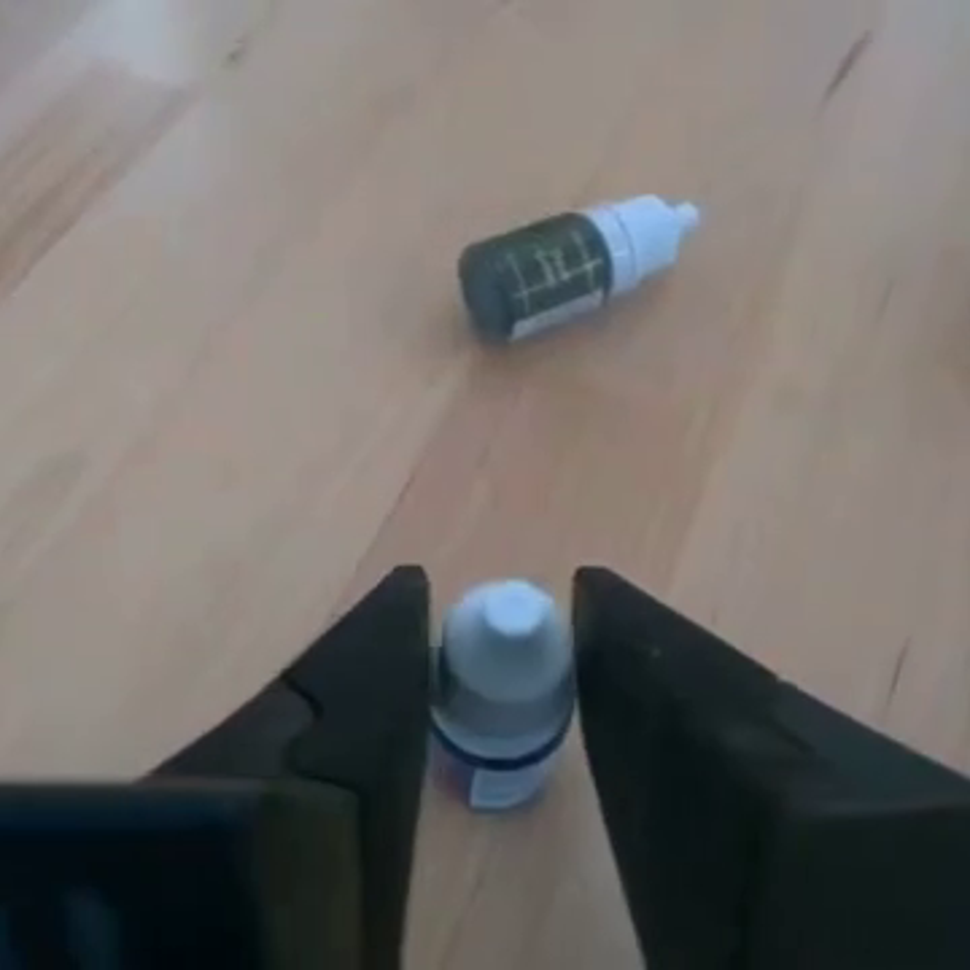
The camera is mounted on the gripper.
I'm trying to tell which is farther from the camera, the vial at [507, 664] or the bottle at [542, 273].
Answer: the bottle
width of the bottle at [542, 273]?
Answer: about 0.7 inches
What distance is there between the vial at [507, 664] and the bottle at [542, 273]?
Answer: about 3.5 inches
